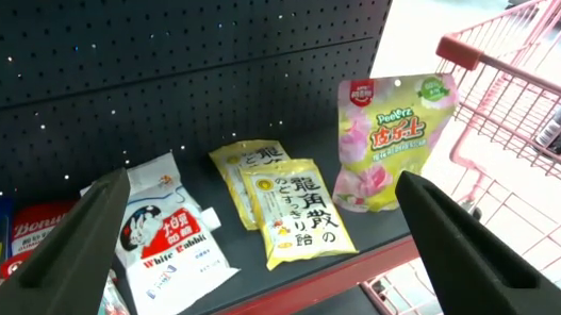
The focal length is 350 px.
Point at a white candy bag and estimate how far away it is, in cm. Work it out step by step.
Position in the image: (169, 254)
Edges: (120, 261), (201, 215)
Span in the image = √((201 − 120)² + (261 − 215)²) = 93 px
True span ≈ 12.2 cm
Depth = focal length × true span ÷ span in the image = 350 × 12.2 ÷ 93 = 45.9 cm
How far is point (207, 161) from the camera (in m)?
0.630
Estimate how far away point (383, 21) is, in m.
0.605
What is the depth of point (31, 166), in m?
0.518
